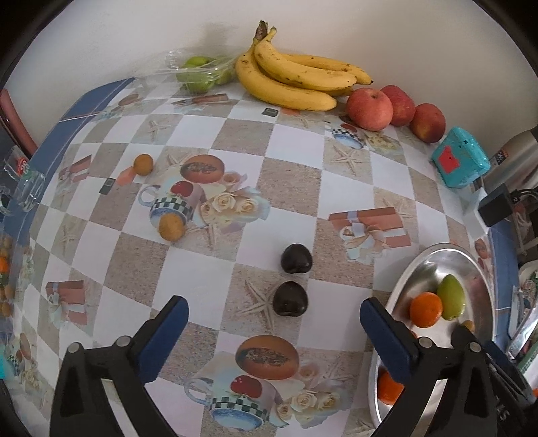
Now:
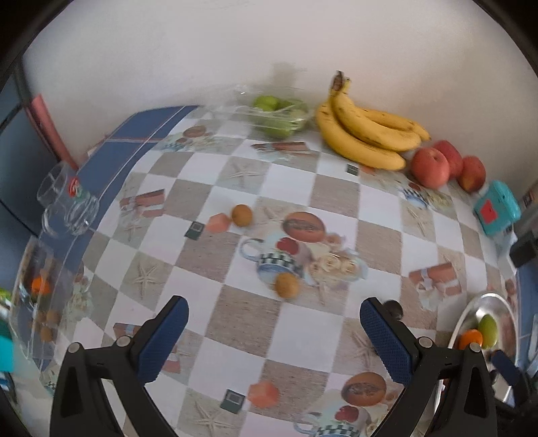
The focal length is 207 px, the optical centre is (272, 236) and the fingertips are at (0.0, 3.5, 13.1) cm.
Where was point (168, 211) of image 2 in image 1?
[91, 173]
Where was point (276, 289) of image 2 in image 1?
[159, 231]
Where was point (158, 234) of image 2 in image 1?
[81, 195]
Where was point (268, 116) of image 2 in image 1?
[188, 71]
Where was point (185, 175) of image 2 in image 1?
[109, 138]
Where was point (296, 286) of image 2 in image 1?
[176, 226]
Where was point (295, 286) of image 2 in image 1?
[174, 226]
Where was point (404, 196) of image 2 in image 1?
[332, 134]
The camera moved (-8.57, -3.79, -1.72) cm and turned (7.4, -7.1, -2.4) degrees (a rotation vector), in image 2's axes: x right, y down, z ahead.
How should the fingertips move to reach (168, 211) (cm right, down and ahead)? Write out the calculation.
In image 1: (91, 173)
Lens distortion: too large to triangulate
Depth by eye ≈ 25.8 cm
Right of the camera ≈ -14.4 cm
Down from the camera ≈ -3.5 cm
From the fingertips = (right, down, depth) − fingertips = (-14.4, -3.5, 25.8) − (0.0, 3.5, 13.1) = (-14.4, -7.0, 12.7) cm
Between the fingers? no
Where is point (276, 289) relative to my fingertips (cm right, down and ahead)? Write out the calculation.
In image 1: (159, 231)
Lens distortion: too large to triangulate
Depth by eye ≈ 19.7 cm
Right of the camera = (x − centre x) × depth ÷ focal length = (276 − 272) × 19.7 ÷ 207 = 0.4 cm
Down from the camera = (y − centre y) × depth ÷ focal length = (289 − 236) × 19.7 ÷ 207 = 5.0 cm
From the fingertips = (right, down, depth) − fingertips = (0.4, 5.0, 19.7) − (0.0, 3.5, 13.1) = (0.4, 1.5, 6.6) cm
Between the fingers? no
